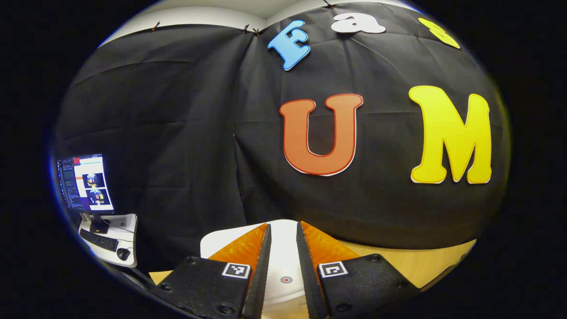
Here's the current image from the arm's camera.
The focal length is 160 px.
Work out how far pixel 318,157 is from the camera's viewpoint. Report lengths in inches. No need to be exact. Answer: I'd say 20 inches.
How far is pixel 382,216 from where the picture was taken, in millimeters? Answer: About 380 millimeters from the camera.
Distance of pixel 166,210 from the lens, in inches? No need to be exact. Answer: About 23 inches from the camera.
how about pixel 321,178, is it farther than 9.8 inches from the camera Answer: yes
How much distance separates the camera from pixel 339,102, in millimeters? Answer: 445 millimeters or so.
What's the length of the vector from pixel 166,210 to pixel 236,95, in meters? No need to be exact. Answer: Somewhere around 0.78 meters.
